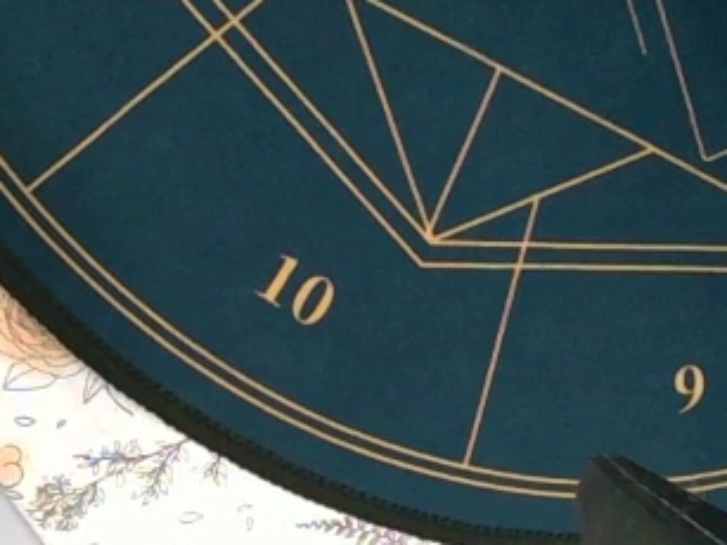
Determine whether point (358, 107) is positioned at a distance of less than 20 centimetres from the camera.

No

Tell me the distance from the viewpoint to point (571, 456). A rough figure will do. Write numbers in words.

Thirty-six centimetres

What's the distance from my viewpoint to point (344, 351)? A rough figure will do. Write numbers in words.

Thirty-three centimetres

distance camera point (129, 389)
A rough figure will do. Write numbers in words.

Thirty-two centimetres

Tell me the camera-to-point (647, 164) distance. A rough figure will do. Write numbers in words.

Thirty-six centimetres

